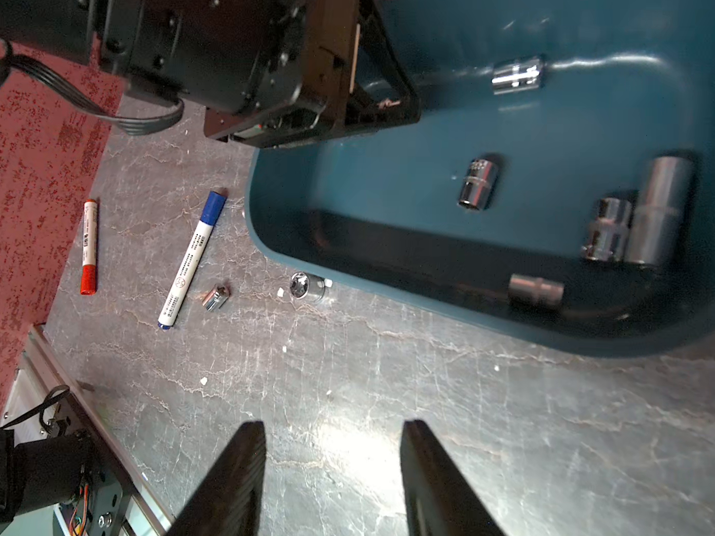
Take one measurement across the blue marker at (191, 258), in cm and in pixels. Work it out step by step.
True size: about 14.5 cm
Edge pixels: (163, 329), (219, 193)
Apparent size = sqrt((219 - 163)^2 + (329 - 193)^2) = 147 px
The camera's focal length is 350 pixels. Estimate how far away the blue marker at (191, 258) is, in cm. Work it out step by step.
Depth = focal length * true size / apparent size = 350 * 14.5 / 147 = 34.5 cm
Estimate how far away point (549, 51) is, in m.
0.203
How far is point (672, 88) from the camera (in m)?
0.173
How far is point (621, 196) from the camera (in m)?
0.176
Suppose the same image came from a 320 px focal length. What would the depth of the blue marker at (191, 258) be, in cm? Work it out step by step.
Depth = focal length * true size / apparent size = 320 * 14.5 / 147 = 31.6 cm
